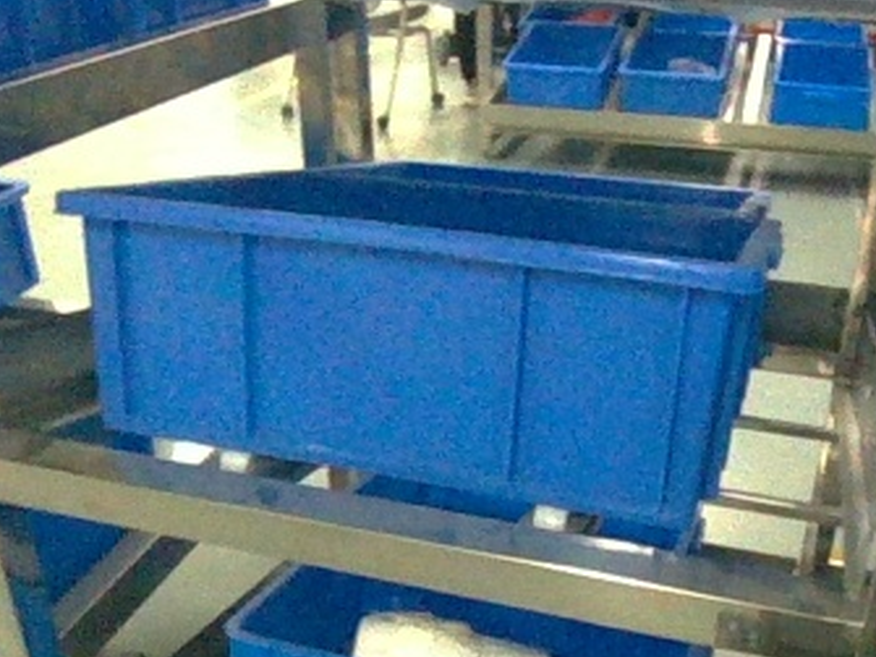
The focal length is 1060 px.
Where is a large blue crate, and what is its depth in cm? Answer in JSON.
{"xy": [505, 344], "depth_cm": 65.6}
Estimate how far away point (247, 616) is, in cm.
99.9
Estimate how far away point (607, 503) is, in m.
0.678
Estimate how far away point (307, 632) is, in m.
1.106
